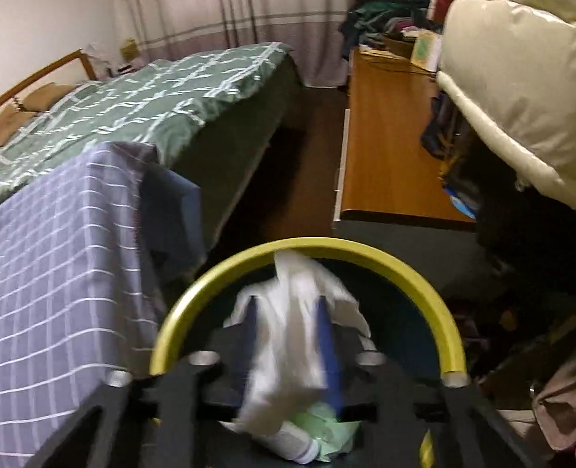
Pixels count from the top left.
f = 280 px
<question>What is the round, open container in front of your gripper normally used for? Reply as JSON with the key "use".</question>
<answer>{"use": "holding trash"}</answer>
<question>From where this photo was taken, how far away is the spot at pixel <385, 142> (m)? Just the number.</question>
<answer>0.614</answer>
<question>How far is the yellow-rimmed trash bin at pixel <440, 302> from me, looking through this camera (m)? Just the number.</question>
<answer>0.197</answer>
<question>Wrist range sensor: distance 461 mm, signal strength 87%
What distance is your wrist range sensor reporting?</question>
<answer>461 mm</answer>
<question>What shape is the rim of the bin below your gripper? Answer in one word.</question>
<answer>Round</answer>
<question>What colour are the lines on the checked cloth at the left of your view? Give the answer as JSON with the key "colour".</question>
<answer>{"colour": "white"}</answer>
